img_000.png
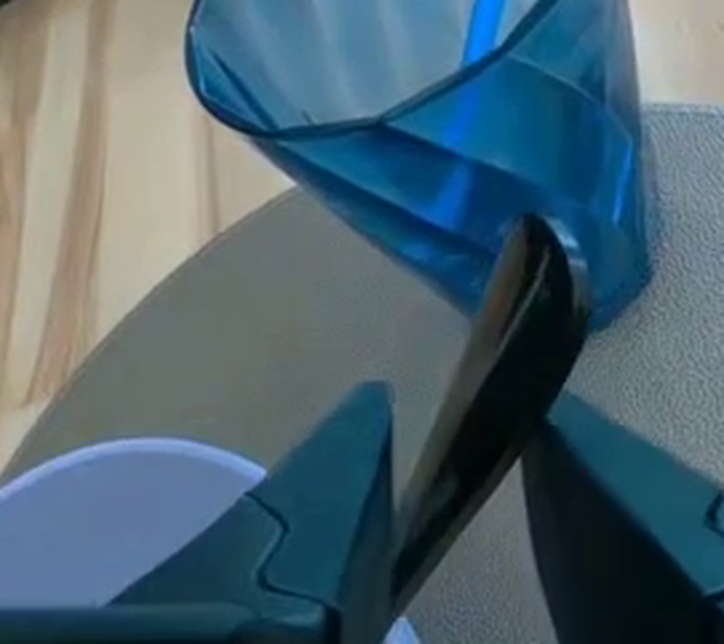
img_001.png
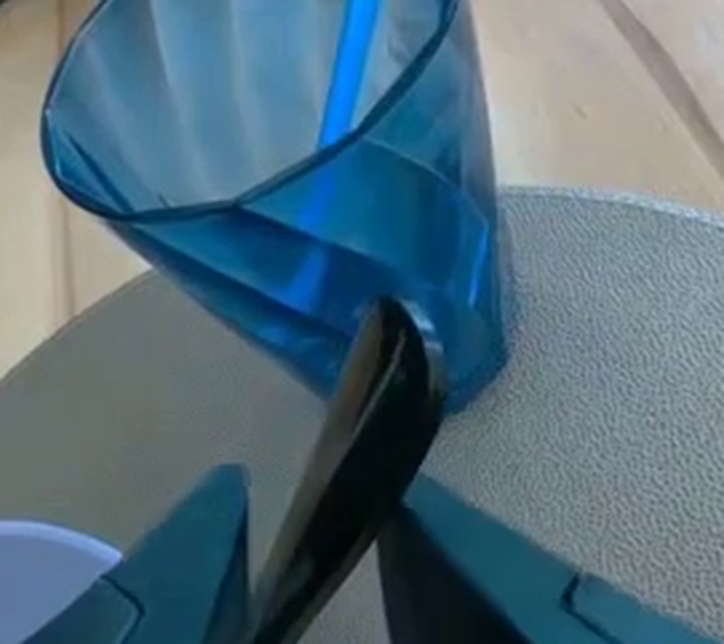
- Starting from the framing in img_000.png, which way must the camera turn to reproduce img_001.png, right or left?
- right
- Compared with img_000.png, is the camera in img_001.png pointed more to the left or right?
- right
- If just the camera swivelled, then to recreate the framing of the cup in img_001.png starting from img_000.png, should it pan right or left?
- right
